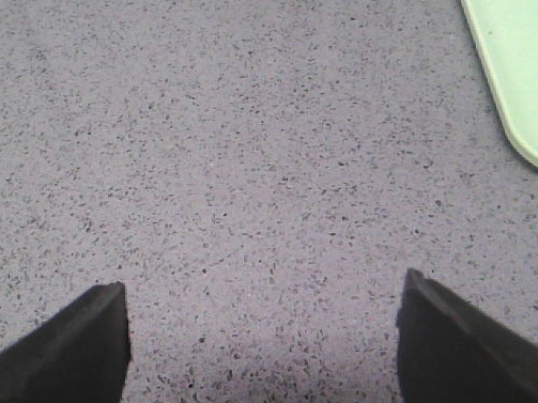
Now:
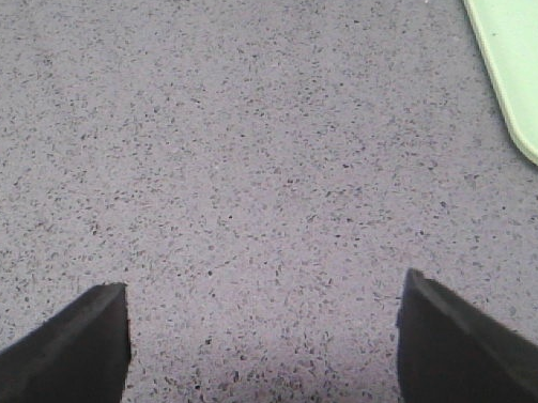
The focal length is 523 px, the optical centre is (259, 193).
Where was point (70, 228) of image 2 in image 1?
[62, 225]
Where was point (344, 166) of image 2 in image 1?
[340, 164]
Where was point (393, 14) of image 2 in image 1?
[389, 11]
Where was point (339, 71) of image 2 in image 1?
[335, 68]
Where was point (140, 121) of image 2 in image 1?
[134, 117]
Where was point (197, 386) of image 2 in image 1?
[190, 385]
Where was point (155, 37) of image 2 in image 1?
[150, 33]
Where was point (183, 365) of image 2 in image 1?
[176, 363]
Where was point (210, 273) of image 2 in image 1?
[204, 271]
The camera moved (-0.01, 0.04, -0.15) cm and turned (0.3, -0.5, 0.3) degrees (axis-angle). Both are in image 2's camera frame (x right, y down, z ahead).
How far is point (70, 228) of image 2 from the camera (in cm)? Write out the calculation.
In image 1: (62, 225)
Lens distortion: small
With the camera's turn undone = (62, 225) rotated by (-0.3, 0.5, -0.3) degrees = (67, 229)
Shift in x = 67 - 70 = -3 px, too small to triangulate
Depth: about 26.9 cm
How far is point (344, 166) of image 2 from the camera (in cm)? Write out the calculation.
In image 1: (340, 164)
Lens distortion: small
With the camera's turn undone = (340, 164) rotated by (-0.3, 0.5, -0.3) degrees = (345, 166)
Shift in x = 345 - 344 = 1 px, too small to triangulate
Depth: about 28.2 cm
